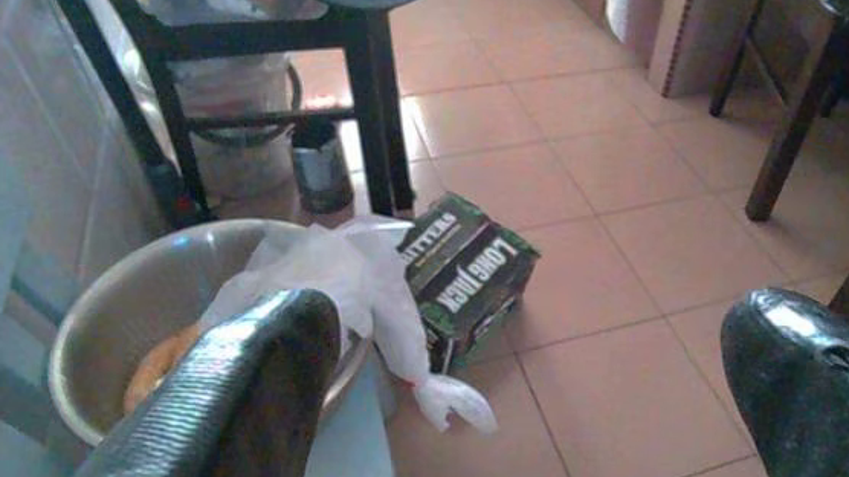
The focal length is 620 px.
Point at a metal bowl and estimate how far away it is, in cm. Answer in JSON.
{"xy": [161, 288], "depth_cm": 63.8}
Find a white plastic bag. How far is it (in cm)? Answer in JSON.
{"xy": [355, 265], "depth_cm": 54.9}
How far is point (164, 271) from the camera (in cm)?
63.6
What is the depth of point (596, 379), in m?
0.98
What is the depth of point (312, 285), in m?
0.53
